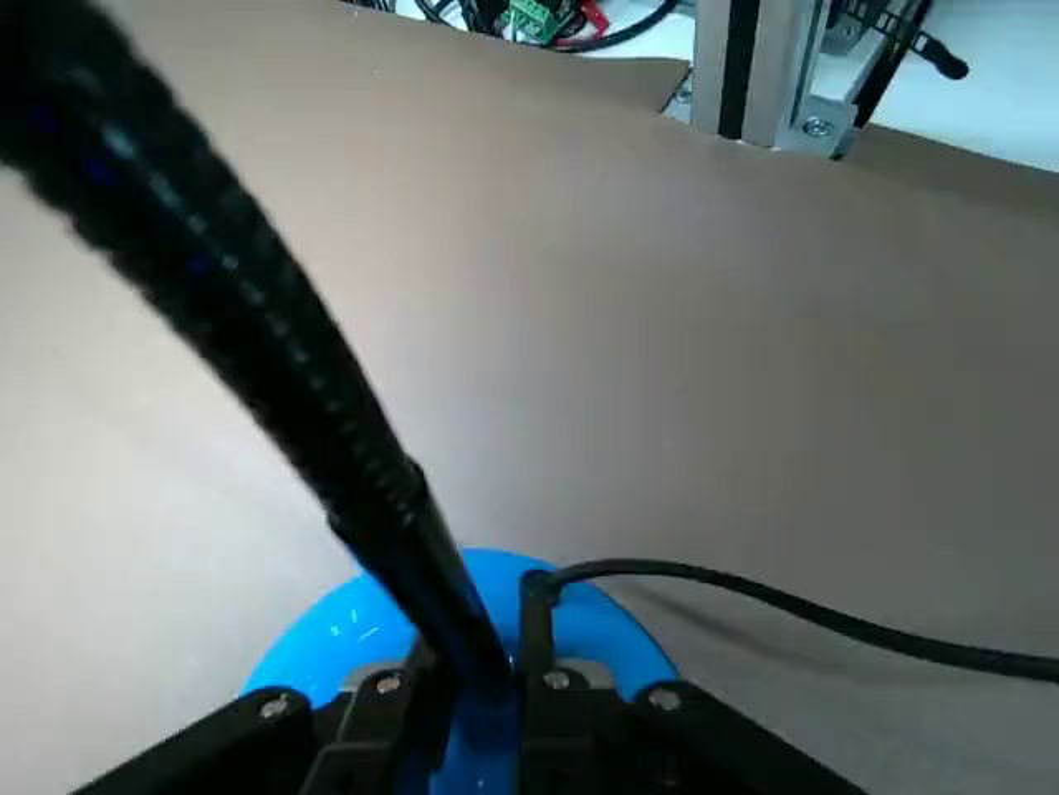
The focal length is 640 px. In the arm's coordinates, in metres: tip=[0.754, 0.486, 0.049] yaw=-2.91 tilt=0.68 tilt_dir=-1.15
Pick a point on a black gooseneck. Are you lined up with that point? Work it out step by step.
Black gooseneck: at (358, 433)
Spot straight below the gripper: (496, 624)
Error right in the image ≈ 0.010 m, ignoring height (the point only appears left of the landing spot because of the viewpoint)
Error up in the image ≈ -0.006 m, ignoring height (the point only appears above the landing spot because of the viewpoint)
Image right, in the arm's axes = (cos(yaw), sin(yaw)) = (cos(-2.91), sin(-2.91)) = (-0.973, -0.230)
Image up, in the arm's axes = (-sin(yaw), cos(yaw)) = (0.230, -0.973)
Move = error right × image right + error up × image up = 0.010 × (-0.973, -0.230) + (-0.006) × (0.230, -0.973) = (-0.011, 0.004) m
Goal = tip + move = (0.754, 0.486) + (-0.011, 0.004) = (0.743, 0.490) m
Length of the move = √((-0.011)² + 0.004²) = 0.012 m
Lined up (within 0.02 m)? 0.012 < 0.02, so yes
